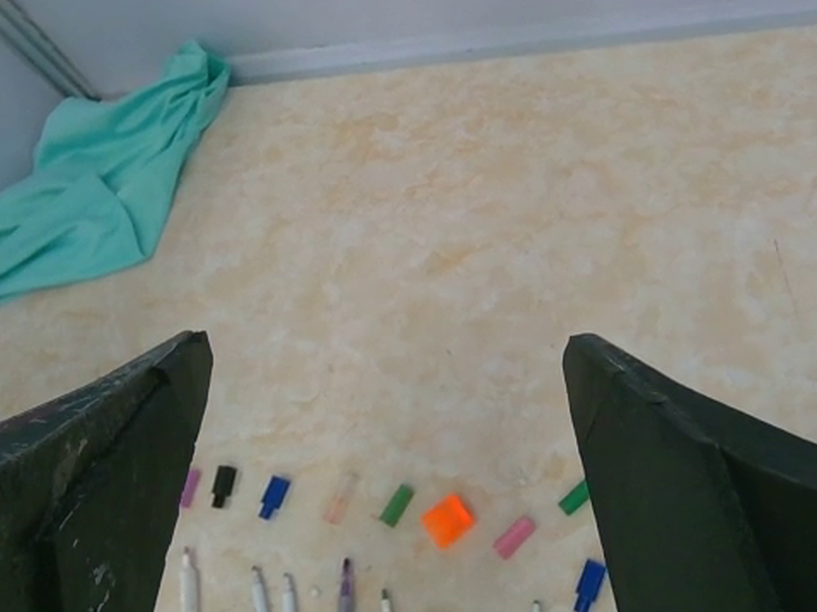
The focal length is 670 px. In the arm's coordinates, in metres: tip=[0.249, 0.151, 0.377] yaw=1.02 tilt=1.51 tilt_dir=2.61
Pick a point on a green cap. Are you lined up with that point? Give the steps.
Green cap: at (570, 505)
Spot straight below the gripper: (583, 602)
Error right in the image ≈ 0.001 m
Error up in the image ≈ 0.059 m
Image right, in the arm's axes = (cos(yaw), sin(yaw)) = (cos(1.02), sin(1.02)) = (0.523, 0.852)
Image up, in the arm's axes = (-sin(yaw), cos(yaw)) = (-0.852, 0.523)
Move = error right * image right + error up * image up = 0.001 * (0.523, 0.852) + 0.059 * (-0.852, 0.523) = (-0.050, 0.032) m
Goal = tip + move = (0.249, 0.151) + (-0.050, 0.032) = (0.199, 0.183) m
Distance to move = sqrt((-0.050)^2 + 0.032^2) = 0.059 m
Lined up (within 0.02 m)? 0.059 >= 0.02, so no
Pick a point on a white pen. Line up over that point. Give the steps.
White pen: at (256, 583)
Spot straight below the gripper: (583, 602)
Error right in the image ≈ -0.238 m
Error up in the image ≈ 0.026 m
Image right, in the arm's axes = (cos(yaw), sin(yaw)) = (cos(1.02), sin(1.02)) = (0.523, 0.852)
Image up, in the arm's axes = (-sin(yaw), cos(yaw)) = (-0.852, 0.523)
Move = error right * image right + error up * image up = -0.238 * (0.523, 0.852) + 0.026 * (-0.852, 0.523) = (-0.147, -0.189) m
Goal = tip + move = (0.249, 0.151) + (-0.147, -0.189) = (0.102, -0.038) m
Distance to move = sqrt((-0.147)^2 + (-0.189)^2) = 0.239 m
Lined up before the move (within 0.02 m)? 0.239 >= 0.02, so no
